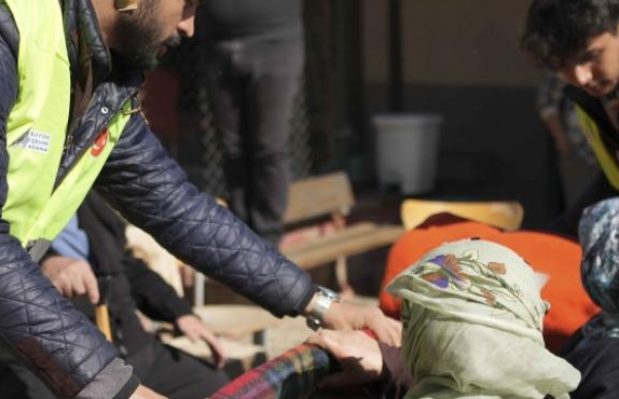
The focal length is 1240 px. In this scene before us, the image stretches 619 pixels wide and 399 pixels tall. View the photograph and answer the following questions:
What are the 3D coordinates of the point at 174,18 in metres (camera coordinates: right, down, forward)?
(-0.22, -0.30, 2.06)

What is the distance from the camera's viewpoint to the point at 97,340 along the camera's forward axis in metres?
1.87

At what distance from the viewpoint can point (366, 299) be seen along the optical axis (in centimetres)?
776

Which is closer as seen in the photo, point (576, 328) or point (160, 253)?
point (576, 328)

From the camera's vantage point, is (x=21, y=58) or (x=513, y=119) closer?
(x=21, y=58)

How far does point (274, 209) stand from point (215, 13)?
1.05 metres

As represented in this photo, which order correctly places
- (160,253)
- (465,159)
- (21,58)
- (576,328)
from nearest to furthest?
(21,58), (576,328), (160,253), (465,159)

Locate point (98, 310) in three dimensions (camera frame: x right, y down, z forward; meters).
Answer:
(-0.64, 0.33, 3.72)

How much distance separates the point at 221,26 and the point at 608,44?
3430 millimetres

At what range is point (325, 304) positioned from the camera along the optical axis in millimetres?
2670

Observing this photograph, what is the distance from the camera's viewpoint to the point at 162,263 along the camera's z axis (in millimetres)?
4710

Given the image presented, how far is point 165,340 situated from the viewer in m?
4.39

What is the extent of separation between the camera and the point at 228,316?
499 centimetres

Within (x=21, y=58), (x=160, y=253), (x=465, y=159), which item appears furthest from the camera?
(x=465, y=159)

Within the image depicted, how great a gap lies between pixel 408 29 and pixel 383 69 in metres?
0.37

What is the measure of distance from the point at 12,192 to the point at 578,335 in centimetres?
140

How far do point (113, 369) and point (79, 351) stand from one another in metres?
0.06

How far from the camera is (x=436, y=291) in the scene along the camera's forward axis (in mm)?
2066

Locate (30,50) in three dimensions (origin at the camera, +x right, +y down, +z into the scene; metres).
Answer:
(-0.44, -0.24, 1.94)

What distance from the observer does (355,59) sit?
395 inches

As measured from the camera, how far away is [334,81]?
9985mm

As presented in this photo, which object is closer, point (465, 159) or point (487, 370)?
point (487, 370)

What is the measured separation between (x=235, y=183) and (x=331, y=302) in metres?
3.96
